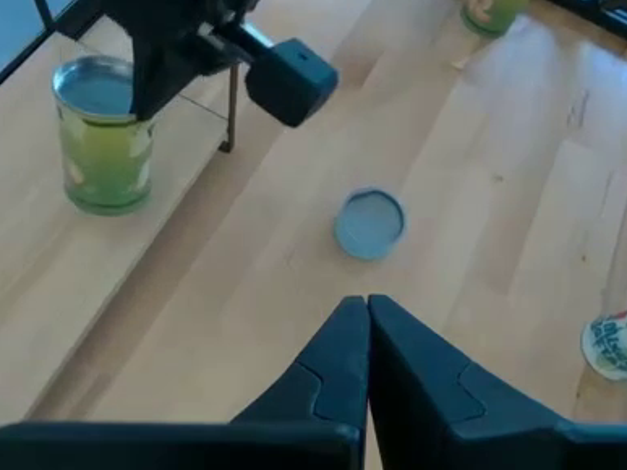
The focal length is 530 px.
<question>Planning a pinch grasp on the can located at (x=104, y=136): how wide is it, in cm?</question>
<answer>6.5 cm.</answer>
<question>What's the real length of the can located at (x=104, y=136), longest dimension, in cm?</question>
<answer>12.9 cm.</answer>
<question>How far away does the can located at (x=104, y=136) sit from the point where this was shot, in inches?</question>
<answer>14.4 in.</answer>
